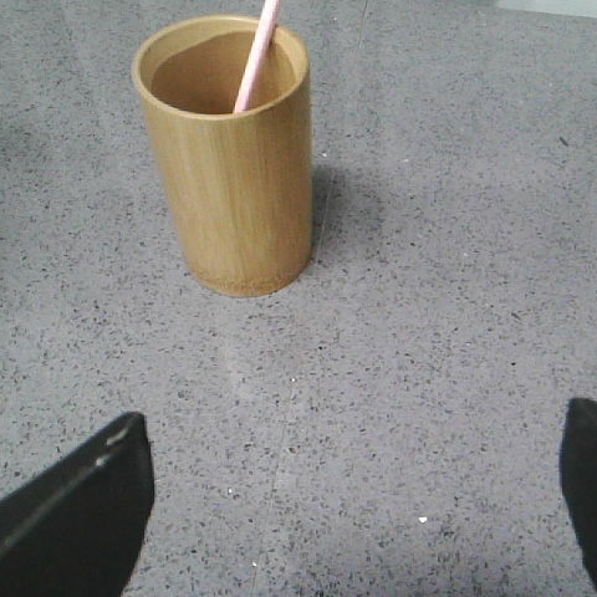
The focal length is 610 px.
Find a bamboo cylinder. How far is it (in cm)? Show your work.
Position in the image: (236, 174)
Endpoints: (161, 175), (310, 133)
Span in the image = √((310 − 161)² + (175 − 133)²) = 155 px
Physical span ≈ 7.4 cm
Depth = focal length × physical span ÷ span in the image = 610 × 7.4 ÷ 155 = 29.1 cm
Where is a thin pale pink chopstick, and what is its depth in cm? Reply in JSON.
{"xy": [266, 24], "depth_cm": 29.6}
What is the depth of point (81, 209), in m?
0.396
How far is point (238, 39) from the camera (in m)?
0.308
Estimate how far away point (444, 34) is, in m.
0.547
